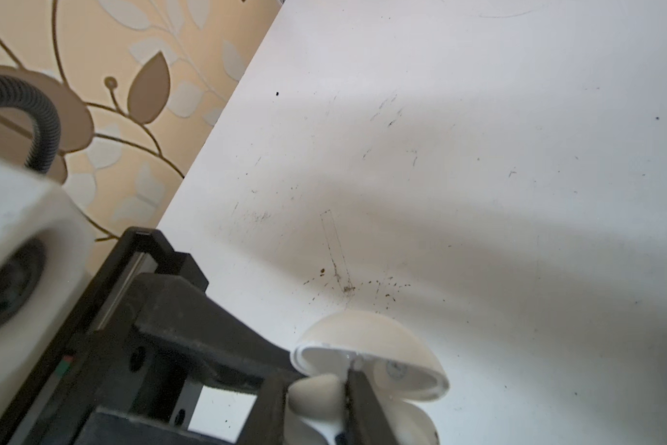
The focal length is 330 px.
sideways offset the open case at (x=410, y=432) vs gripper
A) 2.9 centimetres to the right B) 2.9 centimetres to the left
A
need to line the fingers up with the lid at (x=371, y=347), which way, left or right?
A) left B) right
B
Which way, and how far, should the hand shift sideways to be centered on the white earbud at (x=313, y=394)?
0.1 centimetres to the right
How far above or below the gripper's pointing line is the lid at (x=371, y=347) in the wrist camera image?
0.7 centimetres up
